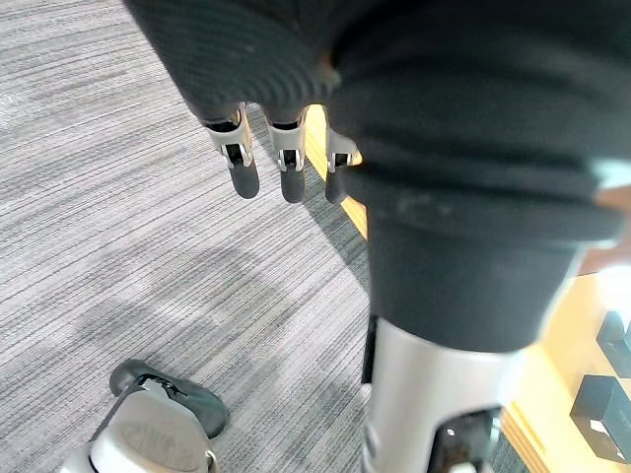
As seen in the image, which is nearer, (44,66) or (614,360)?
(44,66)

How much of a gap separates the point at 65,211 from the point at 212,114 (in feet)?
1.683

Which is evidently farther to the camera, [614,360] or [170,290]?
[614,360]

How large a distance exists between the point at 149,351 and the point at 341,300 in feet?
1.127

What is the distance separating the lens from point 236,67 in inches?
2.74

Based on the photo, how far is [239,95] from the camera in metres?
0.081

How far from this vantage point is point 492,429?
0.201 feet

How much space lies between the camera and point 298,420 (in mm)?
519

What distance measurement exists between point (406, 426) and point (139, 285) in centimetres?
52.3

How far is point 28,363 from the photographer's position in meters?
0.404

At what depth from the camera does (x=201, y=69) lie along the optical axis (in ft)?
0.233

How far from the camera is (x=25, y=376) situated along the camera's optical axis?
0.400 meters

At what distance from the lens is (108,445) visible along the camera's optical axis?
180 millimetres

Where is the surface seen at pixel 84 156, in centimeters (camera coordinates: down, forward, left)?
(-14.7, 49.0, 39.2)

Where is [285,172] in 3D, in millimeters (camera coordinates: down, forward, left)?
(-44, 179, 23)

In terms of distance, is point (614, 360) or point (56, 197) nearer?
point (56, 197)

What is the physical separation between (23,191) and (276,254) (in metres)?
0.398

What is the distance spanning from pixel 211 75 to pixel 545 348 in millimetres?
642

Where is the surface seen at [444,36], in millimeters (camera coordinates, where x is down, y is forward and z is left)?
(-31, 44, -18)

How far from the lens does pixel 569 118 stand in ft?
0.145

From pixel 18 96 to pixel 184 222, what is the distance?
32.3cm
